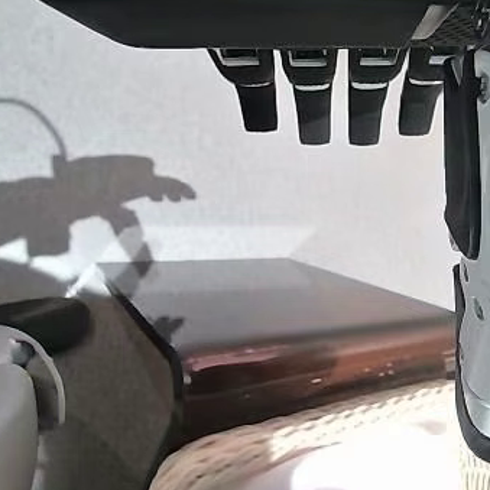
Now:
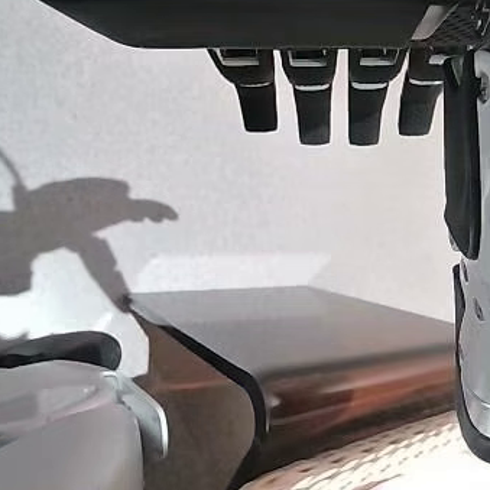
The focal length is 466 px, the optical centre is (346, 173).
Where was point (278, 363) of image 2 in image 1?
[218, 338]
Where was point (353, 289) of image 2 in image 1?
[338, 262]
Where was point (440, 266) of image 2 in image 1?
[429, 243]
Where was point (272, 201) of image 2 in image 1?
[255, 172]
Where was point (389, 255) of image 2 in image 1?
[378, 228]
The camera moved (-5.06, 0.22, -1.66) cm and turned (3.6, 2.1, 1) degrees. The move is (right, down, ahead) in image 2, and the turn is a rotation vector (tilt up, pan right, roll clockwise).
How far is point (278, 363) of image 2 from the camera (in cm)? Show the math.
In image 1: (218, 338)
Lens distortion: small
Without the rotation = (218, 338) rotated by (-3.6, -2.1, -1) degrees = (199, 376)
Disparity in x = 199 − 278 = -79 px
Pixels from centre = 199 − 346 = -147 px
Depth = (focal length × move right − pixels from centre × move ahead) ÷ disparity = (466 × (-5.06) − (-147) × (-1.66)) ÷ (-79) = (-2357.96 − 244.02) ÷ (-79) = -2601.98 ÷ (-79) = 32.9 cm
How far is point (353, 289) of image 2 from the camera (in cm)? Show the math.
In image 1: (338, 262)
Lens distortion: small
Without the rotation = (338, 262) rotated by (-3.6, -2.1, -1) degrees = (322, 293)
Disparity in x = 322 − 353 = -31 px
Pixels from centre = 322 − 346 = -24 px
Depth = (focal length × move right − pixels from centre × move ahead) ÷ disparity = (466 × (-5.06) − (-24) × (-1.66)) ÷ (-31) = (-2357.96 − 39.84) ÷ (-31) = -2397.8 ÷ (-31) = 77.3 cm
